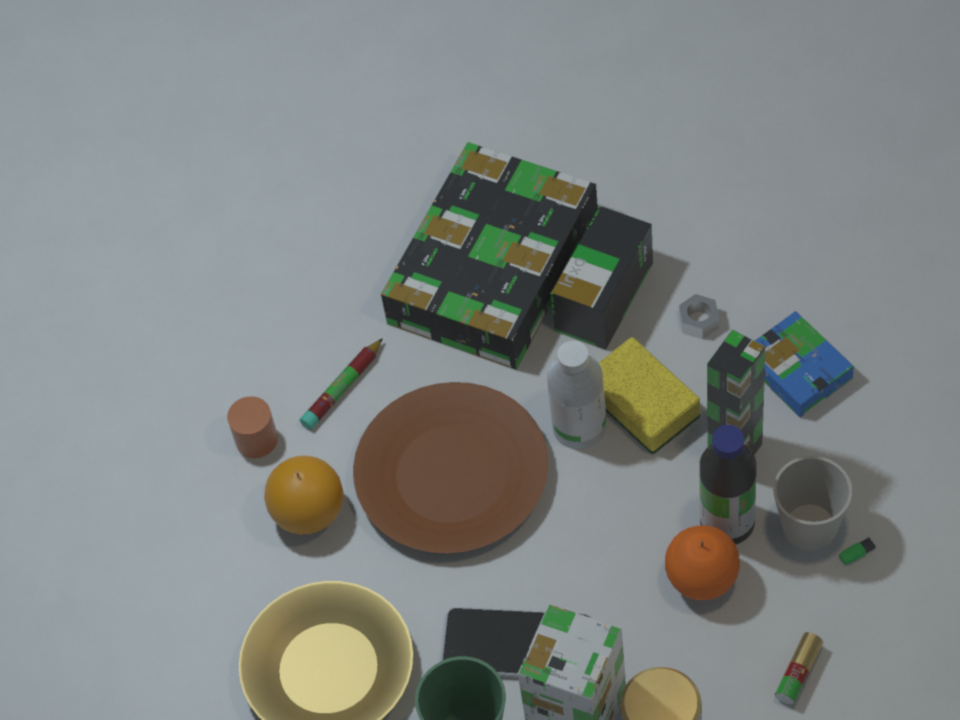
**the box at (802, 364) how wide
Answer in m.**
0.09m

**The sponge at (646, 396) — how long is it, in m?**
0.11m

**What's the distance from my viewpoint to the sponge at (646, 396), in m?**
2.46m

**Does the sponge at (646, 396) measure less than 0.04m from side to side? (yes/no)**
No

